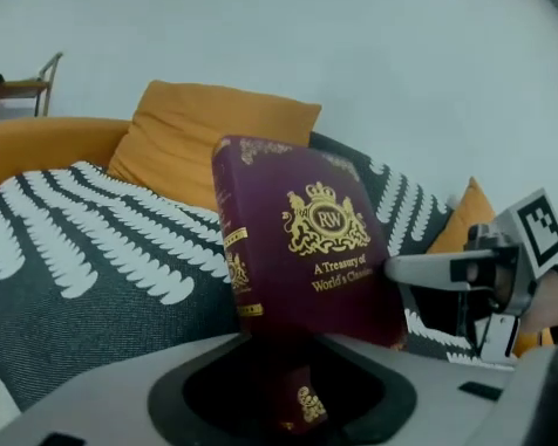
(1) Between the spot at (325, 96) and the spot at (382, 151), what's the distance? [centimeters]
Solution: I'd say 25.8 cm.
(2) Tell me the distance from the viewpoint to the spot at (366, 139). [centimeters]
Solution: I'd say 53.5 cm.
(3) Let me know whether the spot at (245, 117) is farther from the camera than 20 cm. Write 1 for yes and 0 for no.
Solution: 1
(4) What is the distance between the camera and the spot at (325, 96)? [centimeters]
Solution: I'd estimate 51.7 cm.
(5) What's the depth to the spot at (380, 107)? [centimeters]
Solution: I'd say 49.1 cm.
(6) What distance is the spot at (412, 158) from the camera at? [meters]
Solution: Approximately 0.515 m.
